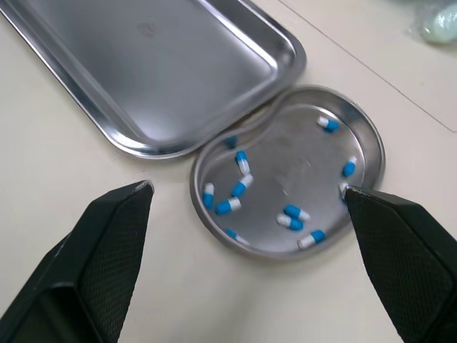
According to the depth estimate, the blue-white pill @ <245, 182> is 224 mm from the camera.
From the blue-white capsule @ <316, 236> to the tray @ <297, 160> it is 70 mm.
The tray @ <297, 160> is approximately 110 mm in width.
